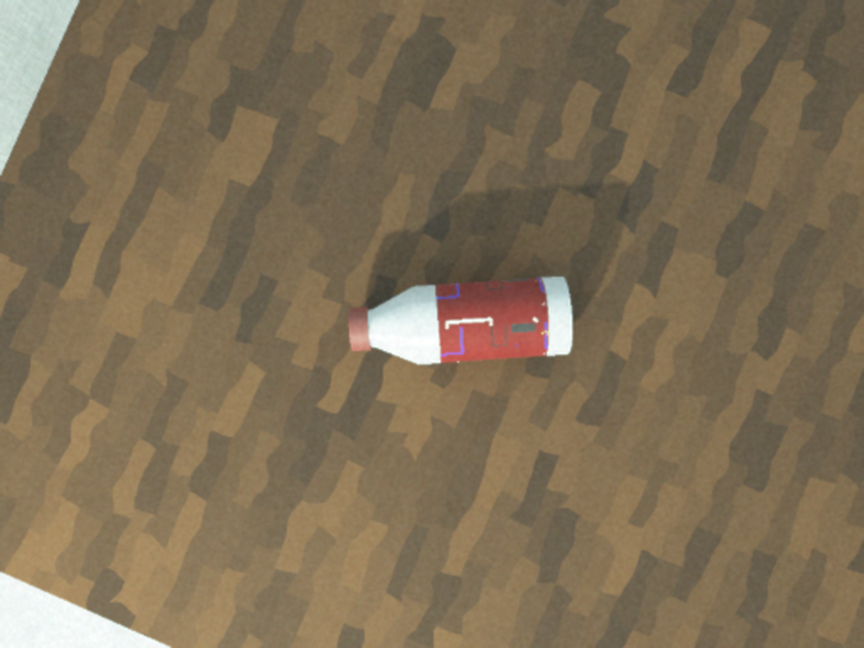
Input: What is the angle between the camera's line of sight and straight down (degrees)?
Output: 1
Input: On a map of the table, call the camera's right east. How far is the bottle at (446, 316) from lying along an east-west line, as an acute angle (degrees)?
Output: 4
